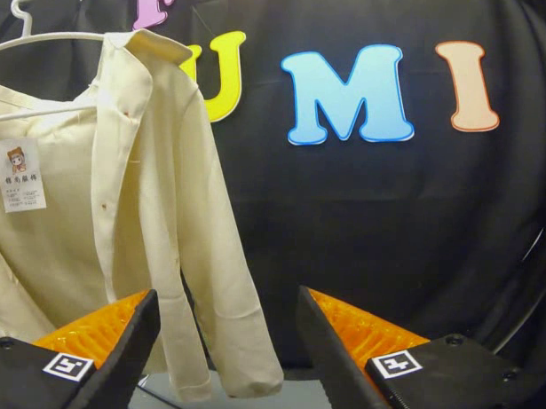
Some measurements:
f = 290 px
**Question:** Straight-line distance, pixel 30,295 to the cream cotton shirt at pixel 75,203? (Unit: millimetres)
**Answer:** approx. 166 millimetres

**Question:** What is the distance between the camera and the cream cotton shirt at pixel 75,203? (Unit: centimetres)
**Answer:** approx. 25 centimetres

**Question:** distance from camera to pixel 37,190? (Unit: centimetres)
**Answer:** approx. 23 centimetres

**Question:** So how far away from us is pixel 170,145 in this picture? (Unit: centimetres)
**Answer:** approx. 27 centimetres

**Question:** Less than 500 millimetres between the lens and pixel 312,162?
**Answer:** no

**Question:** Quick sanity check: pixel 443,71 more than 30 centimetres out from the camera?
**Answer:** yes

